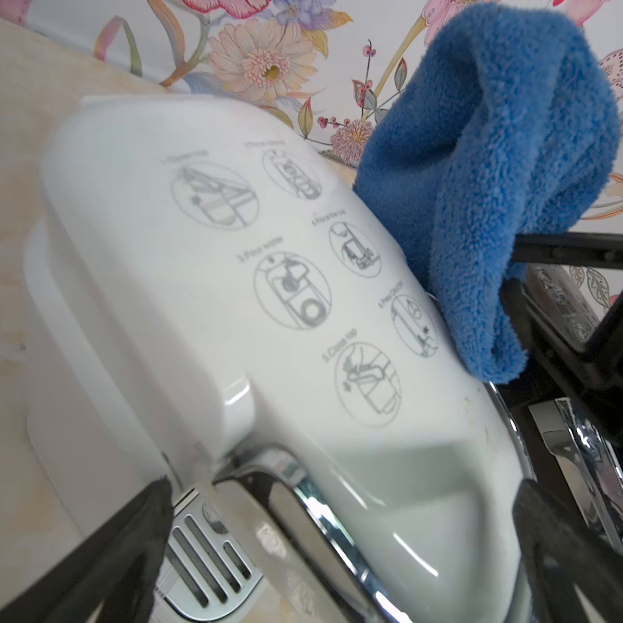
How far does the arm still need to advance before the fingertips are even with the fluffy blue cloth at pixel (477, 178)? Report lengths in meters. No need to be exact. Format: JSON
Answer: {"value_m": 0.05}
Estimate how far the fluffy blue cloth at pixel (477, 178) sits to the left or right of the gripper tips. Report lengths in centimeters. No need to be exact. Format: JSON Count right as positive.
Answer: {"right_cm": 4}
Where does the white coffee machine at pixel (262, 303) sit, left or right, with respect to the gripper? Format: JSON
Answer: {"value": "left"}
